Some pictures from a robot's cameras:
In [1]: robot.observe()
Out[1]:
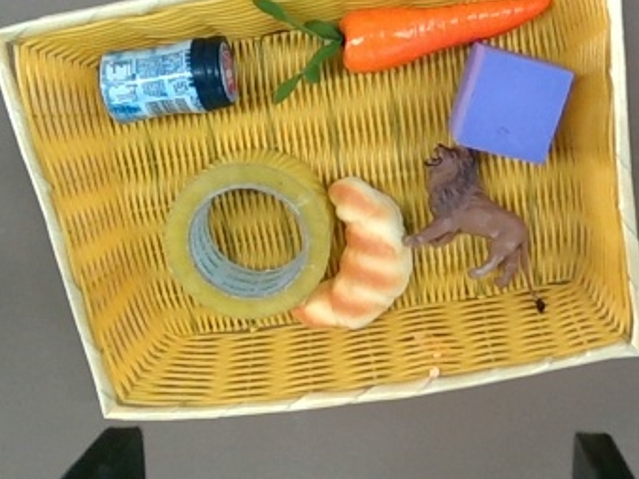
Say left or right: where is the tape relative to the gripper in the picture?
left
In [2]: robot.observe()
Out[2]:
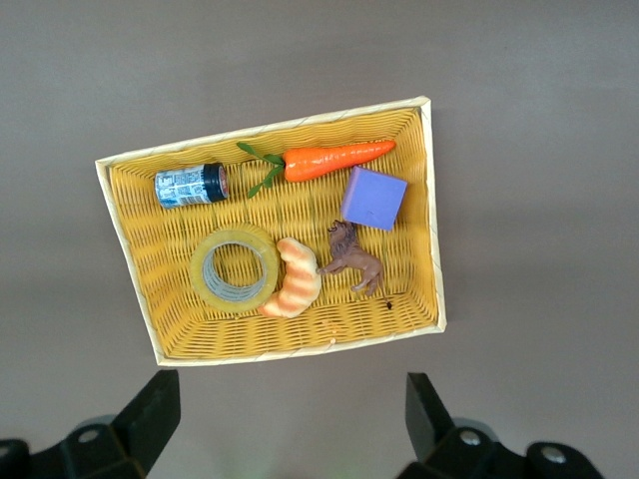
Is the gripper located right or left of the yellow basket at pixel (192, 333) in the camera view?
right
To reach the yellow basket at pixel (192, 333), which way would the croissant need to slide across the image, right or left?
left
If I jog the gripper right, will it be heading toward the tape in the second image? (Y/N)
N
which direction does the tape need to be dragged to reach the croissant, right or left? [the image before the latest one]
right
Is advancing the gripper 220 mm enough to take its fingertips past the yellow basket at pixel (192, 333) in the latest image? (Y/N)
N
